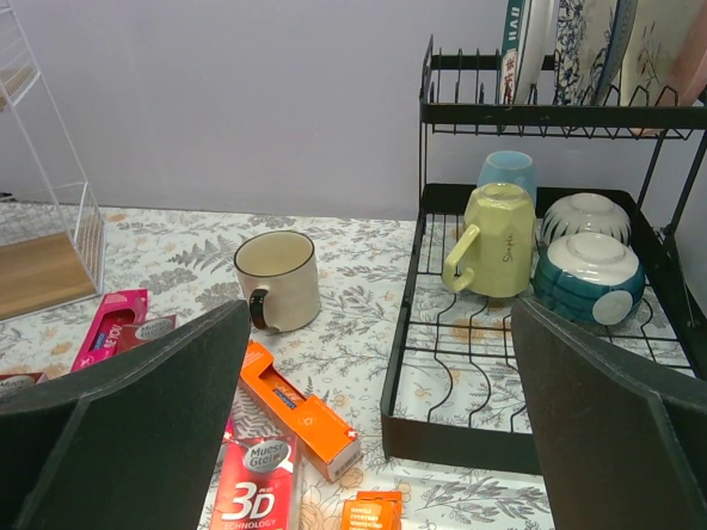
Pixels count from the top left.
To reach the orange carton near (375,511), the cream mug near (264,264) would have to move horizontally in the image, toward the right.
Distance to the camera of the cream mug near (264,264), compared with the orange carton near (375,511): farther.
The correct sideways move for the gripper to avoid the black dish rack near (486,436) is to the left.
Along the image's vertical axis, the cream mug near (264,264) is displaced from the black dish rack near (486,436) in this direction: up.
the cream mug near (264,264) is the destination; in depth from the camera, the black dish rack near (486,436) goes farther
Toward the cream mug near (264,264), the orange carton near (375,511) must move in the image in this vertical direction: up.
